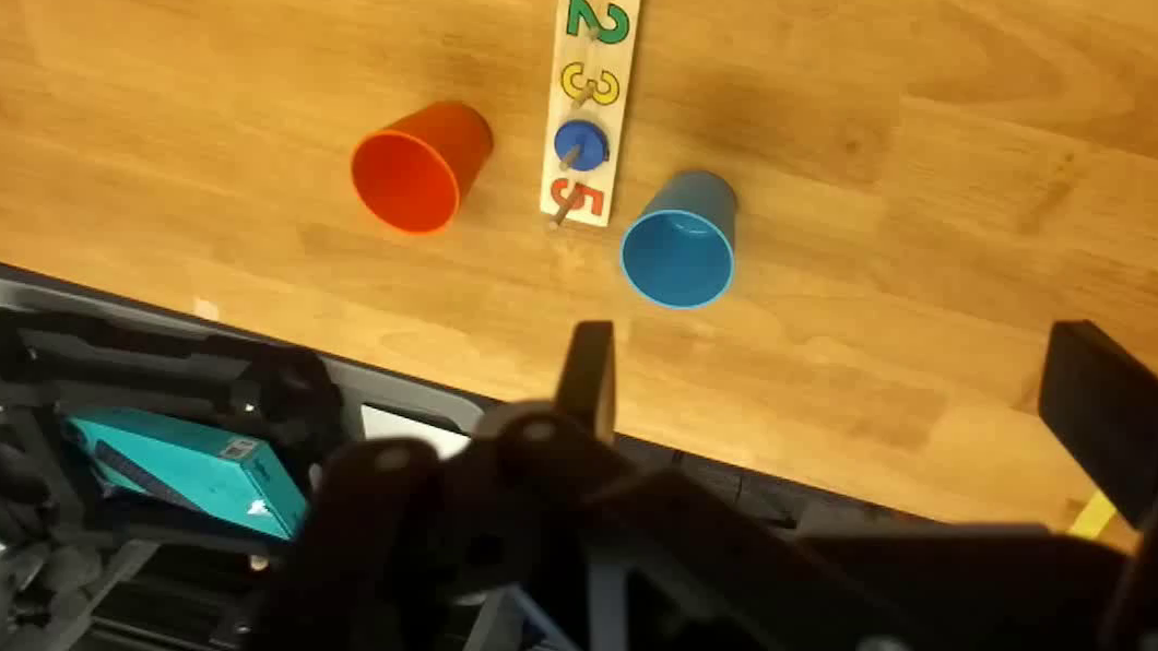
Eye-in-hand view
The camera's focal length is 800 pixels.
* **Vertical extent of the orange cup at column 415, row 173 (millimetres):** 84
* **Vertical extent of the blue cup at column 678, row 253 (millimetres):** 85
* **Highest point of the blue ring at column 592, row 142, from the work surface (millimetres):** 25
